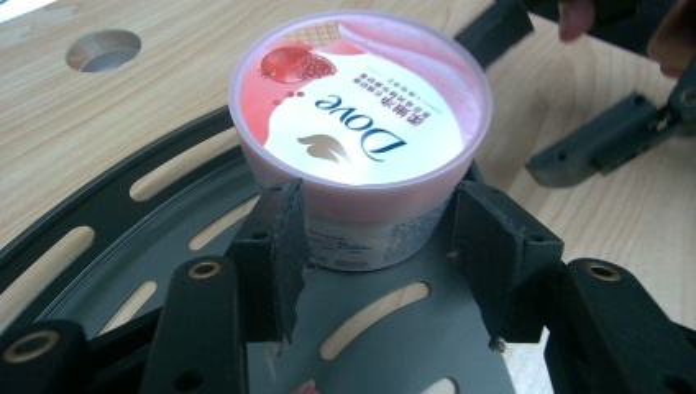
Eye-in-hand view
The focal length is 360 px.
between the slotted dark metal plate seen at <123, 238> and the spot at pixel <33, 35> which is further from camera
It would be the spot at pixel <33, 35>.
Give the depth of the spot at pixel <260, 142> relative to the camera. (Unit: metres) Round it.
0.12m.
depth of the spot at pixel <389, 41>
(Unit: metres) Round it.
Roughly 0.15m from the viewpoint.
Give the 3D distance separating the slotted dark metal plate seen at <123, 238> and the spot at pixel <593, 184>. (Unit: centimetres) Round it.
They're about 25cm apart.
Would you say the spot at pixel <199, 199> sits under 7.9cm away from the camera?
No
